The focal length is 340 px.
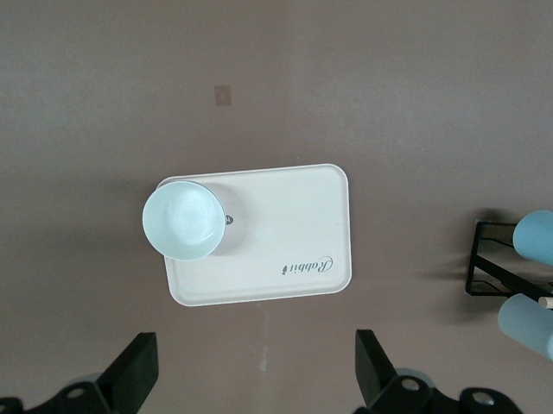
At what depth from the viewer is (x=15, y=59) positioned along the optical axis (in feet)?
1.595

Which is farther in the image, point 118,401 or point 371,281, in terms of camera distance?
point 371,281

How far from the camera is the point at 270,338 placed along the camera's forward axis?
59.2 cm

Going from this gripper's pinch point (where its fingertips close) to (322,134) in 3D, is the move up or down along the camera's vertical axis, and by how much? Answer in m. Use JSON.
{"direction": "up", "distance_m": 0.181}

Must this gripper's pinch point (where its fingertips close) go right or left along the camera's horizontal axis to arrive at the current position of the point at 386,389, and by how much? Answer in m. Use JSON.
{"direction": "right", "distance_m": 0.044}

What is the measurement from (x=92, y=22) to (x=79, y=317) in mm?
471

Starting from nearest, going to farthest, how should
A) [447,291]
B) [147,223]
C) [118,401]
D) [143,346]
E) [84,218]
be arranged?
1. [118,401]
2. [143,346]
3. [147,223]
4. [84,218]
5. [447,291]

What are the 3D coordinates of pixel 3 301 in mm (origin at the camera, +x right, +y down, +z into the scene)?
(-465, 153, 559)

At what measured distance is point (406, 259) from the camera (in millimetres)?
573

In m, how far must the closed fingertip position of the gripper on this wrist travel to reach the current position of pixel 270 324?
0.445

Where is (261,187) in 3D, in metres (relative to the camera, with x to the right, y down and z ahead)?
(-0.028, -0.037, 0.536)

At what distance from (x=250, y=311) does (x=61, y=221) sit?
34.3cm

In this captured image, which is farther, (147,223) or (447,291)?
(447,291)

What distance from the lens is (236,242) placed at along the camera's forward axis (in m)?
0.554

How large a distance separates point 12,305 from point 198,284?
31.6 cm

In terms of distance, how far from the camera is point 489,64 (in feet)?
1.685

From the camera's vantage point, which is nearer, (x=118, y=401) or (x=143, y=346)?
(x=118, y=401)

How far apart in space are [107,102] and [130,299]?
1.059ft

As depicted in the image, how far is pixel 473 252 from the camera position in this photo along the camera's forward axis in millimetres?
569

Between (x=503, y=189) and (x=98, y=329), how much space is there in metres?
0.729

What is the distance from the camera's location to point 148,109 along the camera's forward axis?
1.662 ft

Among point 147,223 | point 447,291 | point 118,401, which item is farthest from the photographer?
point 447,291

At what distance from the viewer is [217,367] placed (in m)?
0.600

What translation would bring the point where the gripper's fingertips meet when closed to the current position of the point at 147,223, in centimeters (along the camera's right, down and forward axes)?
(-18.1, -4.3, 32.0)

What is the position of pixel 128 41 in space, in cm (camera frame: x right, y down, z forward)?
(-22.1, -24.8, 48.7)

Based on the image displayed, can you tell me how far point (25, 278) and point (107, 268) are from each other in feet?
0.450

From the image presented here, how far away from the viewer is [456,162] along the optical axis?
0.543 meters
